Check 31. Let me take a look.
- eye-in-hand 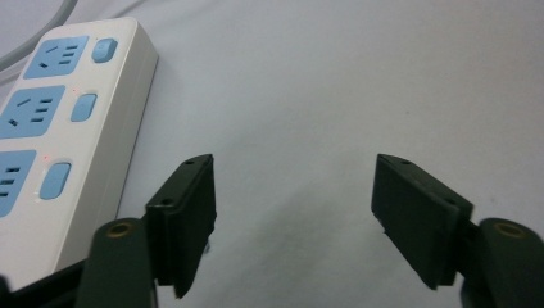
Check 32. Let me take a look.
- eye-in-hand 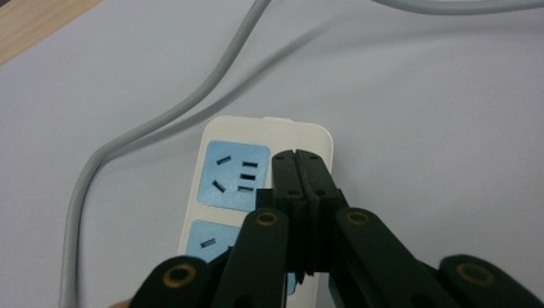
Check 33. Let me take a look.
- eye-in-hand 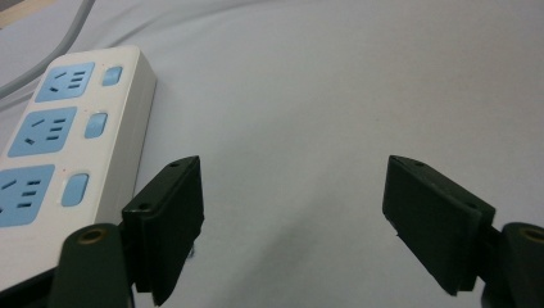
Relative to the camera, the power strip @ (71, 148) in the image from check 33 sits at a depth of 15.9 centimetres.
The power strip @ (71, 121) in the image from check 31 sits 14.5 centimetres from the camera.
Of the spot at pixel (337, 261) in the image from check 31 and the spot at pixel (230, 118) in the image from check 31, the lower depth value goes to the spot at pixel (337, 261) in the image from check 31.
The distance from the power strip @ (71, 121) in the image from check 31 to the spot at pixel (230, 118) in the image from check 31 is 8.3 centimetres.
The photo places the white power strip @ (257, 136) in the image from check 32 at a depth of 14.7 centimetres.
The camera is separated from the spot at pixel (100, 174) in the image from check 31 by 13.6 centimetres.
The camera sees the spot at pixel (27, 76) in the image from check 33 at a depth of 22.3 centimetres.
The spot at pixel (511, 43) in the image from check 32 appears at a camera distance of 16.4 centimetres.
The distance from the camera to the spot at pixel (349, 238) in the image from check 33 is 14.6 centimetres.
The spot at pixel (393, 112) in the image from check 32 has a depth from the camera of 16.6 centimetres.
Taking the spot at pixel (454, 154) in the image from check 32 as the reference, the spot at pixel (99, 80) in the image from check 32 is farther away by 5.7 centimetres.
